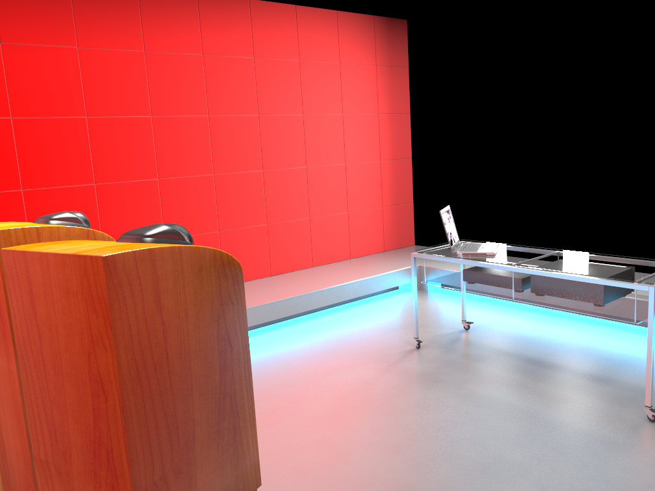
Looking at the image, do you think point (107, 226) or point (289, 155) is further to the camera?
point (289, 155)

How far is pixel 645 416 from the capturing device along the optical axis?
9.25 feet

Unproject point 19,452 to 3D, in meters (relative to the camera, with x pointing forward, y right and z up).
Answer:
(1.13, -0.61, -0.41)

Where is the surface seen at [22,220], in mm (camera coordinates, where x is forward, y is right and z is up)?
(4024, -2167, 179)

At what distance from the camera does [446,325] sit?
14.5 feet

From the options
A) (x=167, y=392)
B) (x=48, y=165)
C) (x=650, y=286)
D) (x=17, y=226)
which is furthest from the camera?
(x=48, y=165)

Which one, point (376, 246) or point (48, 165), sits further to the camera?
point (376, 246)

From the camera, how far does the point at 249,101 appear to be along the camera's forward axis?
507 cm

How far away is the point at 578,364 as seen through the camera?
3.50 m

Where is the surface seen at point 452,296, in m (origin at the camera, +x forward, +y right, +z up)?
(5.22, 1.15, -0.47)

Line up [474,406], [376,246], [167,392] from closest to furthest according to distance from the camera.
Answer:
[167,392], [474,406], [376,246]

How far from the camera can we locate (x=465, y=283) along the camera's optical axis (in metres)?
3.73

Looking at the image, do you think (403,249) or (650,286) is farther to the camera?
(403,249)

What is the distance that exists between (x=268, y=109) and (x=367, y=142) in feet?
4.13

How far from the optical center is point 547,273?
10.1ft

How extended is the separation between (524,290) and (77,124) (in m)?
3.35

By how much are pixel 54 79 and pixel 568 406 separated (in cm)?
397

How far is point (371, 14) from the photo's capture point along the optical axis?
5.88 meters

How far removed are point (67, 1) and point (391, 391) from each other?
3.52 meters

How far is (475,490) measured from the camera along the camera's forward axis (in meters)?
2.31

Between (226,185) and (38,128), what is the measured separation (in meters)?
1.54

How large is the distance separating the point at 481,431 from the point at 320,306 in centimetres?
220

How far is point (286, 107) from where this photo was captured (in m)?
5.32
